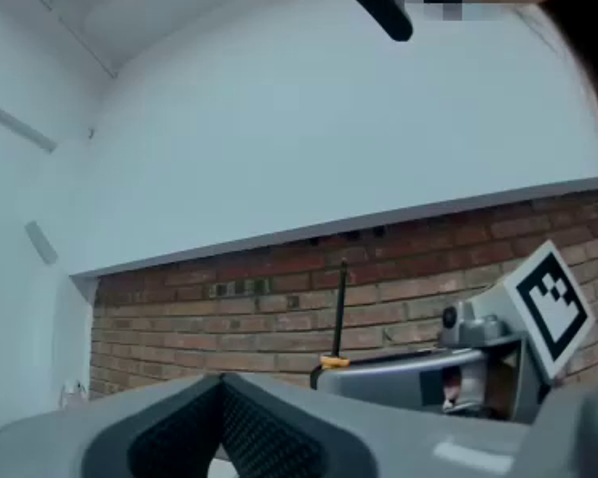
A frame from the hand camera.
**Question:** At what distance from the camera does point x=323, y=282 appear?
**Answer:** ~71.6 centimetres.

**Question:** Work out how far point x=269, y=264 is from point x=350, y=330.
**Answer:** ~31.1 centimetres.

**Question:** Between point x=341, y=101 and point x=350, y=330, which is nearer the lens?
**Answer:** Point x=350, y=330.

